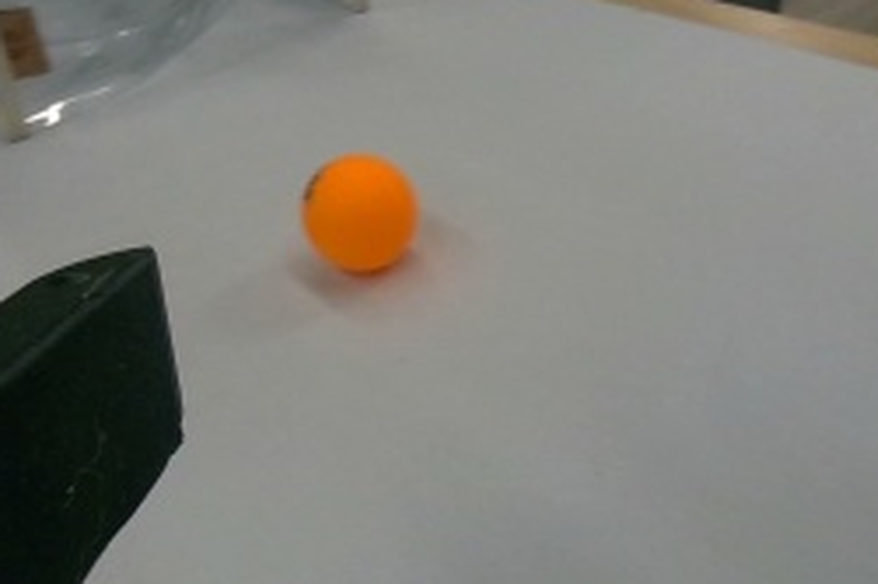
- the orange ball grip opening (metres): 0.038
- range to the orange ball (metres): 0.251
